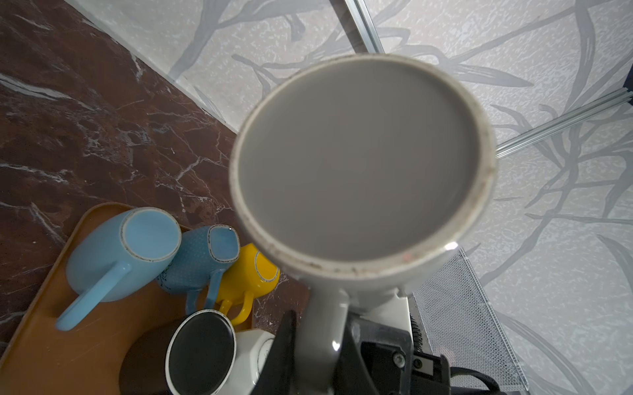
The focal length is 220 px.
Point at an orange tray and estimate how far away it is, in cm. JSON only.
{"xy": [51, 361], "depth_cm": 21.4}
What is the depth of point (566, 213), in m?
0.646
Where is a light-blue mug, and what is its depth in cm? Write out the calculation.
Location: (124, 254)
Endpoints: (91, 232), (128, 295)
Span in pixels = √((128 - 91)² + (295 - 232)²) = 73 px
Real span ≈ 7.4 cm
Distance from the camera = focal length · real span / span in pixels = 220 · 7.4 / 73 = 22.3 cm
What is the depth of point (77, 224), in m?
0.259
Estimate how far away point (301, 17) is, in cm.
45.0
